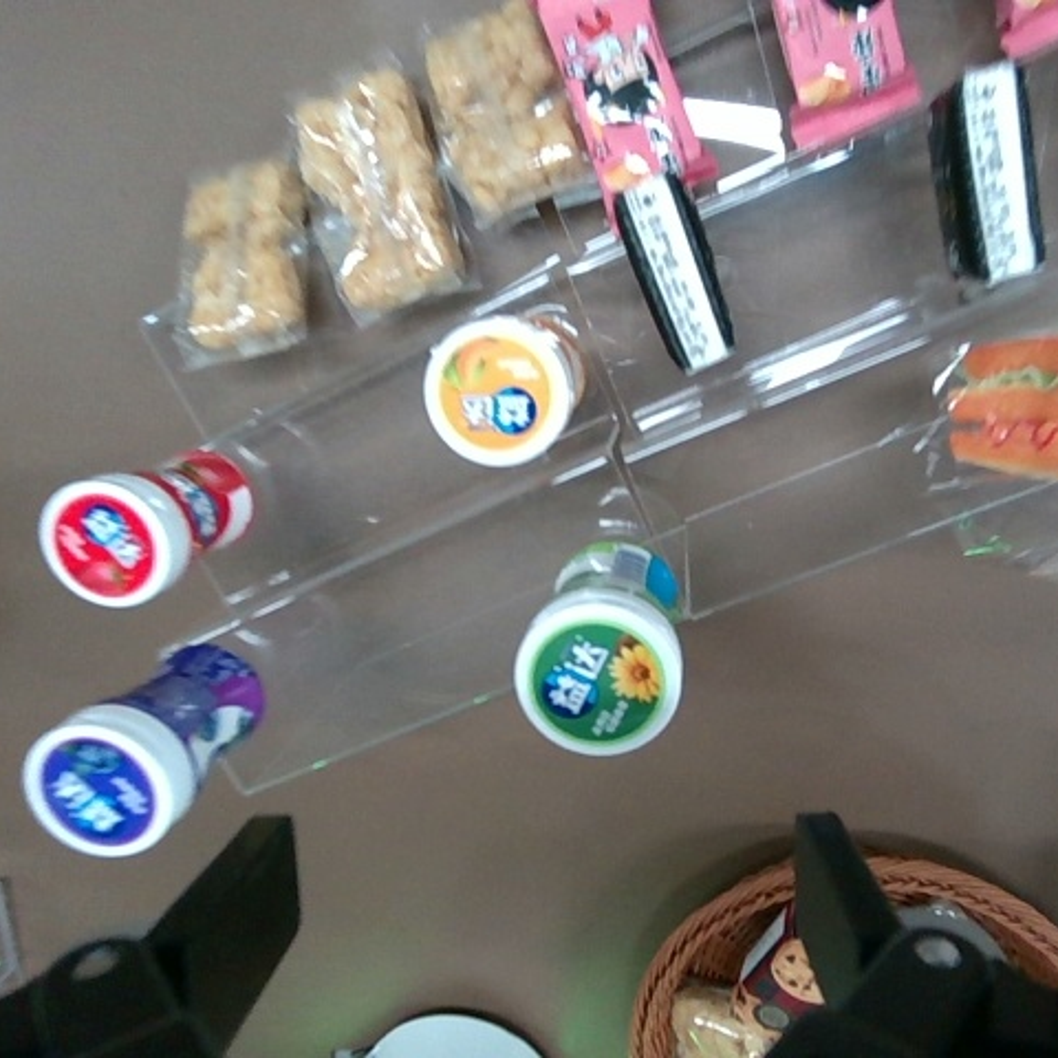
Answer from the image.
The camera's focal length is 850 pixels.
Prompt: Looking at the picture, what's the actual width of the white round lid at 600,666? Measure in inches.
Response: 2.2

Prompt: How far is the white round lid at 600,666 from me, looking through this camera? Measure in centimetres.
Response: 27.7

